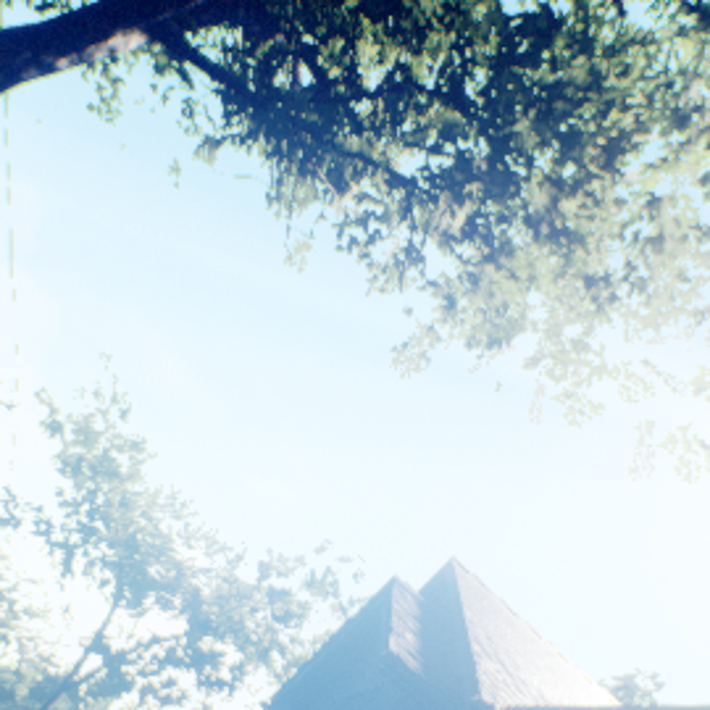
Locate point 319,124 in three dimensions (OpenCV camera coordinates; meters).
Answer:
(-0.50, -3.23, 13.56)

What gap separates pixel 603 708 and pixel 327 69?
1121 centimetres

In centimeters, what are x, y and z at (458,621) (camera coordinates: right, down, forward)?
(175, 447, 1334)

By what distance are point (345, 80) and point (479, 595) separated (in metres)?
9.12

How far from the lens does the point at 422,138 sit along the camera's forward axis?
327 inches

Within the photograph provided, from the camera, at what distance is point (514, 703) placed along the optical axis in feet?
35.1

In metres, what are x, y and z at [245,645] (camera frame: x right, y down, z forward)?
(-4.07, 11.00, 30.09)

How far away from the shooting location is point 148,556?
112 ft

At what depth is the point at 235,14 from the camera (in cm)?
1122

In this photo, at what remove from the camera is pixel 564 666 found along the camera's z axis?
1580 centimetres

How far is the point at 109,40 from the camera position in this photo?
27.5ft

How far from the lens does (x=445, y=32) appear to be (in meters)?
8.30

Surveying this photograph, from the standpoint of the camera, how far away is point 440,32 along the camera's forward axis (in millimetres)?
8306

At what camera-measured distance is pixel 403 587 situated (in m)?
13.1
